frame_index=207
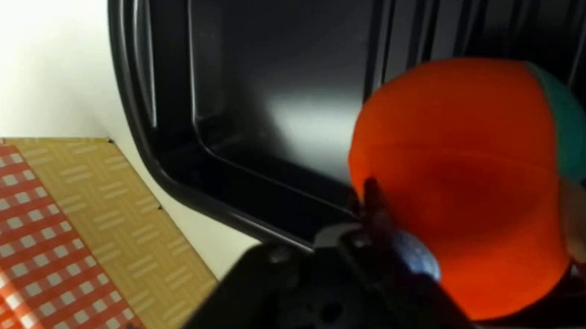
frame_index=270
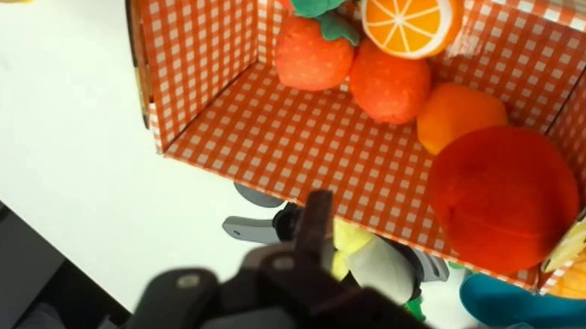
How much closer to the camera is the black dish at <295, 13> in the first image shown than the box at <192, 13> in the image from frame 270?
0.081 m

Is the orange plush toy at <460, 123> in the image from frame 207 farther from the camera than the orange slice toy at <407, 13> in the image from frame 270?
no

